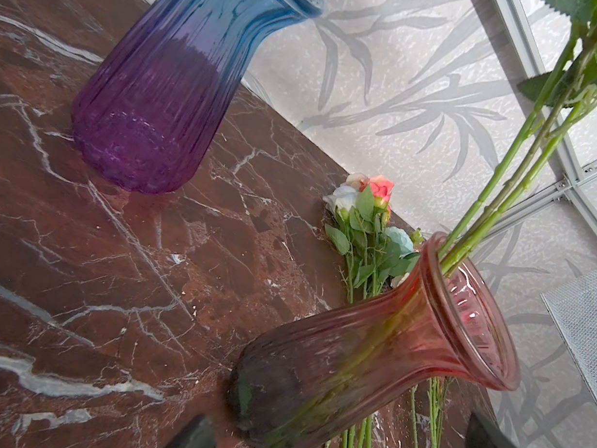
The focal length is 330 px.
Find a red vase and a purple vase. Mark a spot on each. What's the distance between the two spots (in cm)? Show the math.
Red vase: at (317, 373), depth ≈ 23.8 cm
Purple vase: at (152, 103), depth ≈ 25.1 cm
Gap in the image plane ≈ 22.9 cm
Depth gap = 25.1 − 23.8 = 1.3 cm
Straight-line distance = √(gap in the image plane² + depth gap²) = √(22.9² + 1.3²) = 22.9 cm
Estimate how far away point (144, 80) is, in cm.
24.2
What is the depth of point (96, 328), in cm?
23.6
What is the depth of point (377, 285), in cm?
53.7
